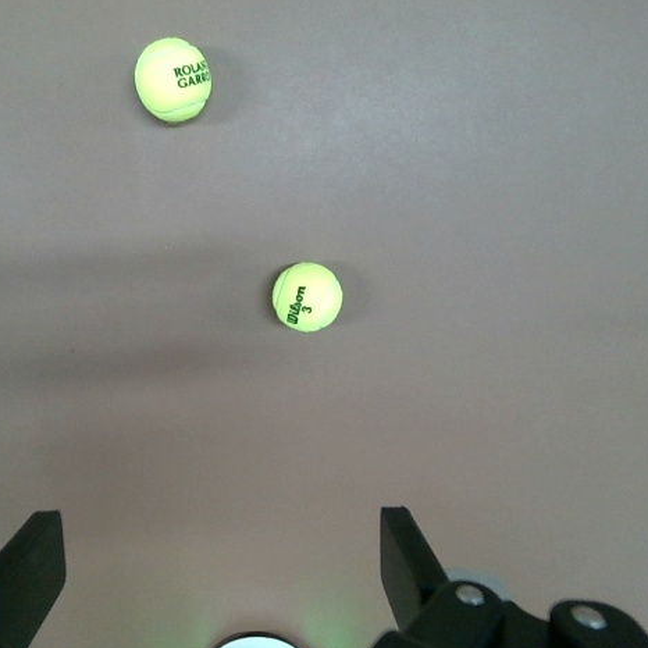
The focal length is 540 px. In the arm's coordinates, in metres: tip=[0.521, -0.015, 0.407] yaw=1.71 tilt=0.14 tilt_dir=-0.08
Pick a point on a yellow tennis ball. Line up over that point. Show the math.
Yellow tennis ball: pixel (173, 75)
Where the gripper would land: (254, 281)
Gap right in the picture ≈ -0.066 m
Gap up in the picture ≈ 0.191 m
Picture right, in the arm's axes = (cos(yaw), sin(yaw)) = (cos(1.71), sin(1.71)) = (-0.139, 0.990)
Picture up, in the arm's axes = (-sin(yaw), cos(yaw)) = (-0.990, -0.139)
Move = gap right × picture right + gap up × picture up = -0.066 × (-0.139, 0.990) + 0.191 × (-0.990, -0.139) = (-0.180, -0.092) m
New position = tip + move = (0.521, -0.015) + (-0.180, -0.092) = (0.341, -0.107) m
Distance to move = √((-0.180)² + (-0.092)²) = 0.202 m
Lined up already (within 0.02 m)? 0.202 ≥ 0.02, so no
